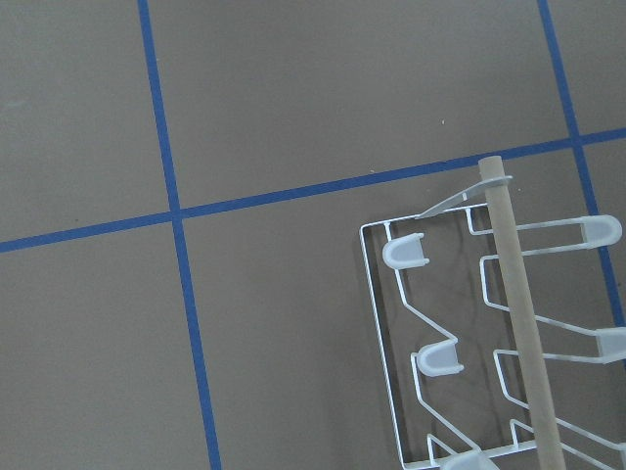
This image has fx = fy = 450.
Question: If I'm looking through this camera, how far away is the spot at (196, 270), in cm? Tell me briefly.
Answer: Maybe 44.9 centimeters.

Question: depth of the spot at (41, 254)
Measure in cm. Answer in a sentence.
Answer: It's 45.2 centimeters away.

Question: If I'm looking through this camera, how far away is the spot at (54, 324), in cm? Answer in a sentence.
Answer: The spot at (54, 324) sits about 44.7 centimeters away.

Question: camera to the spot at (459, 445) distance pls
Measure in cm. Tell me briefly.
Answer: About 42.8 centimeters from the camera.

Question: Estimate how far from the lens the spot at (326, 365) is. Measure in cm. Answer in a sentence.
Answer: I'd say 43.8 centimeters.

